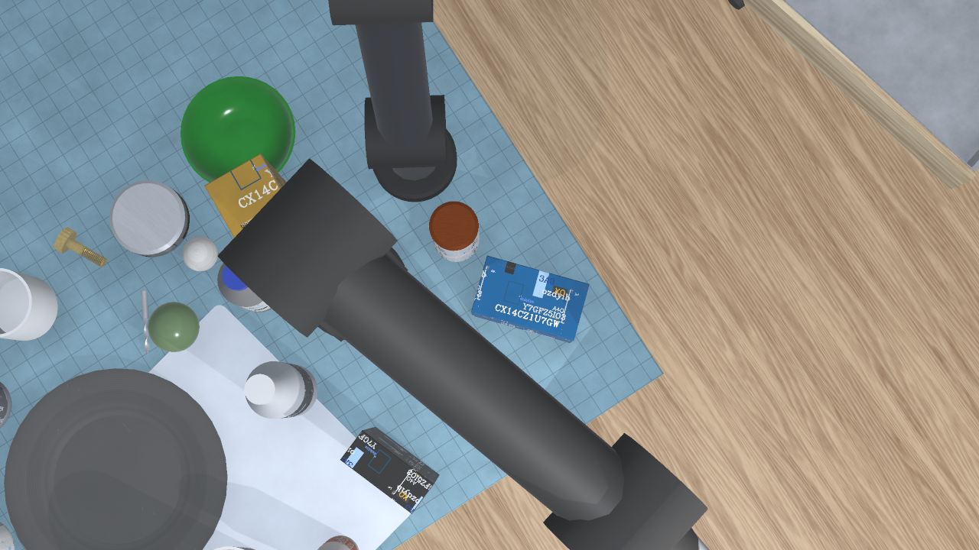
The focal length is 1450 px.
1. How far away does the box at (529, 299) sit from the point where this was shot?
158 cm
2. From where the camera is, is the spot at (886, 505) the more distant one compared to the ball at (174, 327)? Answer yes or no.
yes
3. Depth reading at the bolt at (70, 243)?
164 cm
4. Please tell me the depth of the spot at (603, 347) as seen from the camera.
165 cm
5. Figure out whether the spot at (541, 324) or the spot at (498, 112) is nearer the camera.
the spot at (541, 324)
